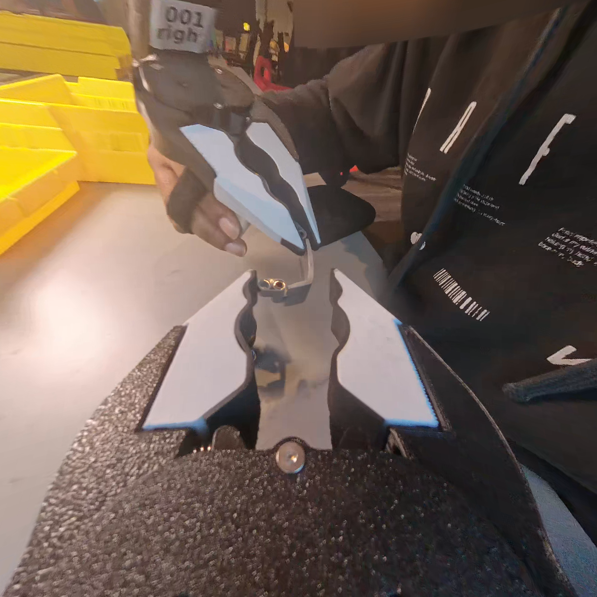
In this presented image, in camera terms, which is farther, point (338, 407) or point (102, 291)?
point (102, 291)

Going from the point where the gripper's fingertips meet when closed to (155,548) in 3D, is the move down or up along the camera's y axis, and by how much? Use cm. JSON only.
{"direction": "down", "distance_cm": 5.5}

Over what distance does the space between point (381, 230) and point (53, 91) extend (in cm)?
60.1

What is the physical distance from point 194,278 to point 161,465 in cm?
24.1

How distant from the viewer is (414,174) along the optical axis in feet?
0.822

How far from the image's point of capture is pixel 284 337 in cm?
23.0

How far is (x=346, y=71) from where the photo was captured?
31.0 cm

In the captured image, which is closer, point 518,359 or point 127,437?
point 127,437

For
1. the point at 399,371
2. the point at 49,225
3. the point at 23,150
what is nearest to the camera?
the point at 399,371

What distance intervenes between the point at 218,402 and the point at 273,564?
35 millimetres

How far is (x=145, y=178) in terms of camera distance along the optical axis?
40.1 cm

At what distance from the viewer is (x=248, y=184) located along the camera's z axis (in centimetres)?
14.7

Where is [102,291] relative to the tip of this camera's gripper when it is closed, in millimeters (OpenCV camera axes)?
(-192, 8, 92)

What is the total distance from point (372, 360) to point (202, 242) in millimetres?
294

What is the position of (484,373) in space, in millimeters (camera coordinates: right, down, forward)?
(131, 52, 176)

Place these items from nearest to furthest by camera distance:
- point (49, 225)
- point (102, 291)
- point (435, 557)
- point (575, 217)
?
1. point (435, 557)
2. point (575, 217)
3. point (102, 291)
4. point (49, 225)

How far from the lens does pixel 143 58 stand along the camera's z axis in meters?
0.166

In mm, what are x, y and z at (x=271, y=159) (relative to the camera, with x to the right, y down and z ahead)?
(-18, -93, 166)

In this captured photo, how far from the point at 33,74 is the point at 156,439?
1.059 m

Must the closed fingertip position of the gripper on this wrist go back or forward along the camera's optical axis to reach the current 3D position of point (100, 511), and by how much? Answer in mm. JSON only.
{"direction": "back", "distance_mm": 105}

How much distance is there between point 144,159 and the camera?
37.9 cm

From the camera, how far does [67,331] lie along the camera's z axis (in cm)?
21.1

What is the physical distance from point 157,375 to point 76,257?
29.2 centimetres

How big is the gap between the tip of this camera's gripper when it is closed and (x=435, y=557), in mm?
128

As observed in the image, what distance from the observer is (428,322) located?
0.222 m

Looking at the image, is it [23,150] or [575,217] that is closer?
[575,217]

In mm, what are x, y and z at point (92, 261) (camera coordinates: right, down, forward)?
(-225, -41, 274)
